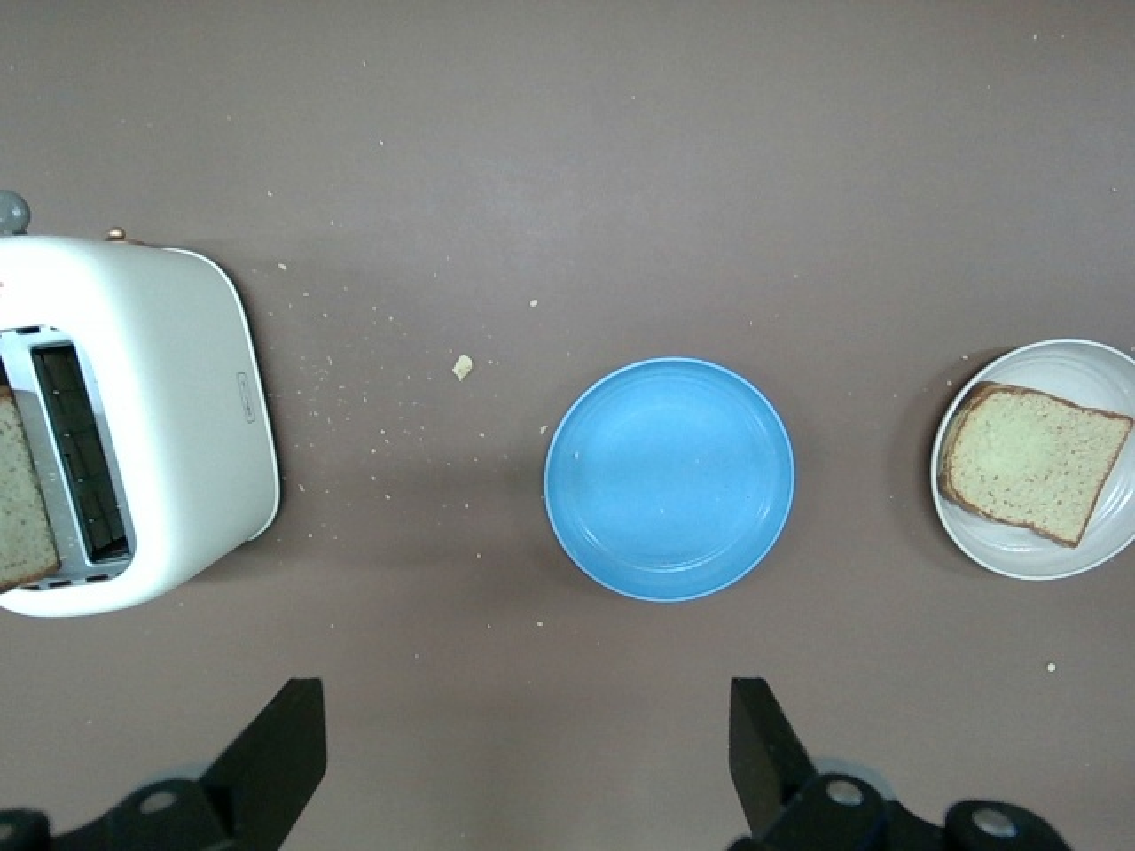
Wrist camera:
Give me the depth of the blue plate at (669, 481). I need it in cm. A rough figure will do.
56 centimetres
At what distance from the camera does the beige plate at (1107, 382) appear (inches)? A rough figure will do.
22 inches
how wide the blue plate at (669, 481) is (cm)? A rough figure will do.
20 centimetres
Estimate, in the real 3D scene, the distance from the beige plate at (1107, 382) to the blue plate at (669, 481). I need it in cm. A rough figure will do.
37 centimetres
